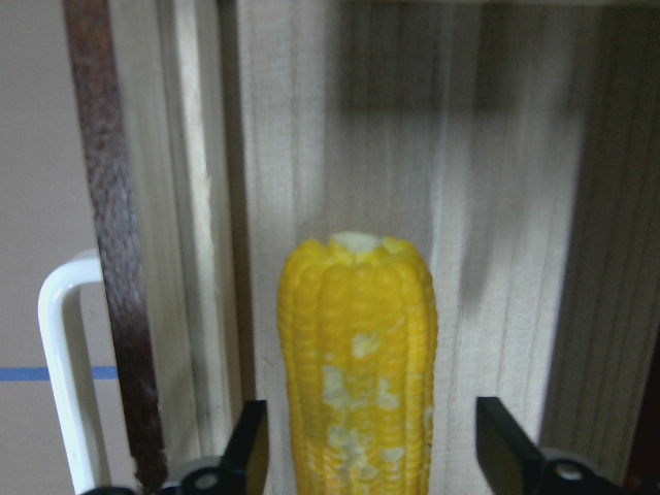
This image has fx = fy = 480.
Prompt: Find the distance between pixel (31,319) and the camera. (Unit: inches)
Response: About 12.1 in from the camera.

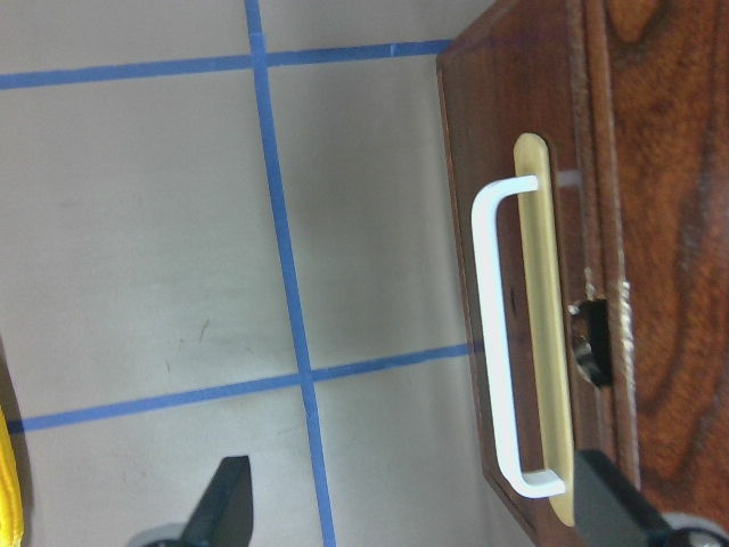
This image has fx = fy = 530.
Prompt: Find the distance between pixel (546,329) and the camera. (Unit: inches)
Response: About 10.6 in from the camera.

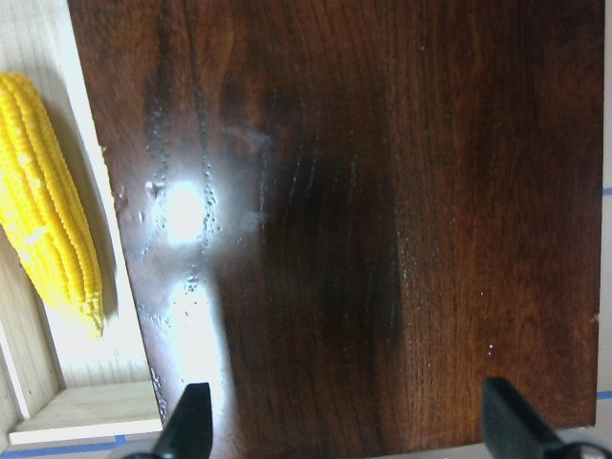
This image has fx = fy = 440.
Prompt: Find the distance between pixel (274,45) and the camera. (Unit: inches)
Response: About 8.5 in from the camera.

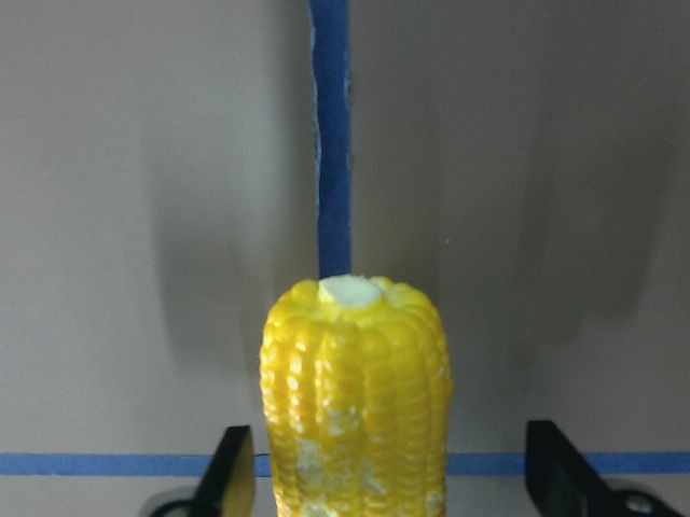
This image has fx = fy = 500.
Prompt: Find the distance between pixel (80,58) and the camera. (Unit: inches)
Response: About 5.3 in from the camera.

